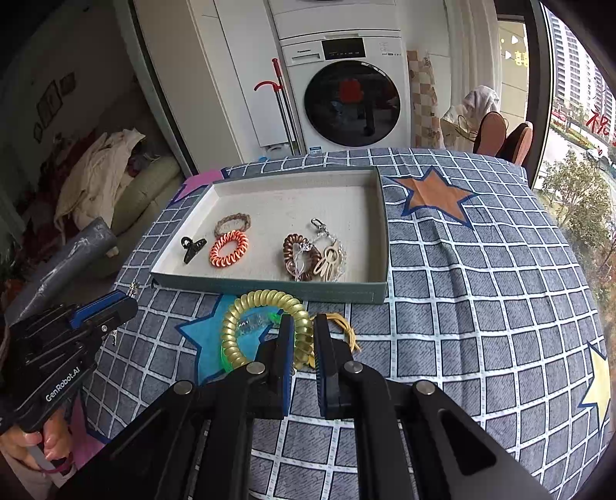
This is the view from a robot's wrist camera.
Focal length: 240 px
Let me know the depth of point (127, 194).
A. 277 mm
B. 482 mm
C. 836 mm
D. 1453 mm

C.

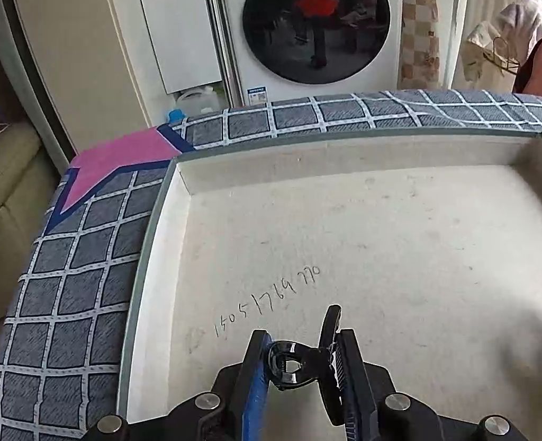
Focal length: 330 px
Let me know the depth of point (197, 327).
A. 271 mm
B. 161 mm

B.

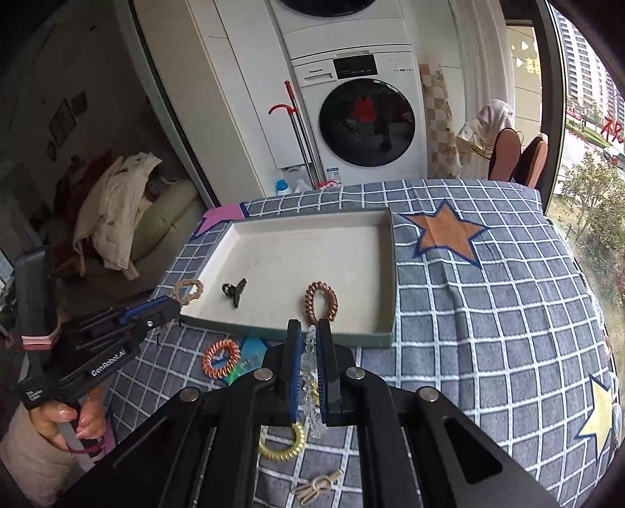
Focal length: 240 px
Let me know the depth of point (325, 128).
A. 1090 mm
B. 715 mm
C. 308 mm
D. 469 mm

A.

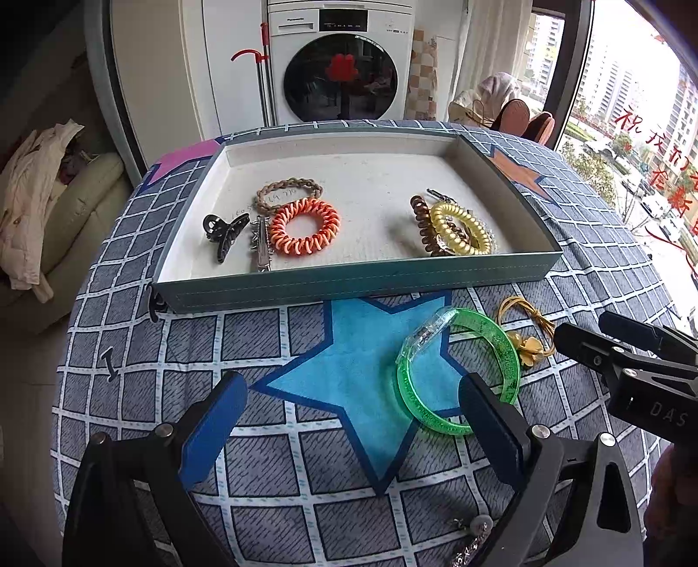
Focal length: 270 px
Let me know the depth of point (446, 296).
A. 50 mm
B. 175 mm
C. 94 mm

B.

